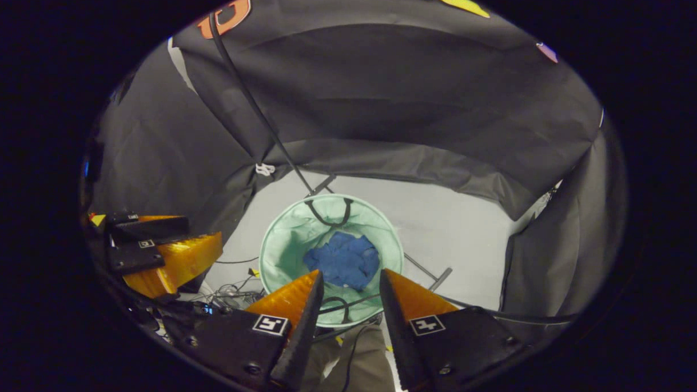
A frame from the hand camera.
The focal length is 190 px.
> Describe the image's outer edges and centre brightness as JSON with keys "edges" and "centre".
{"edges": "black", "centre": "well lit"}
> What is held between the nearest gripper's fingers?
Nothing, it's open
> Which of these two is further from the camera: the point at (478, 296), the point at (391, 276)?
point at (478, 296)
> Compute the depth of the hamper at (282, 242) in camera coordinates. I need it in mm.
549
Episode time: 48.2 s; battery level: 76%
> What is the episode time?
The episode time is 48.2 s.
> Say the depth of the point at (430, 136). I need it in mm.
725
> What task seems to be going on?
Handling blue cloth in a hamper
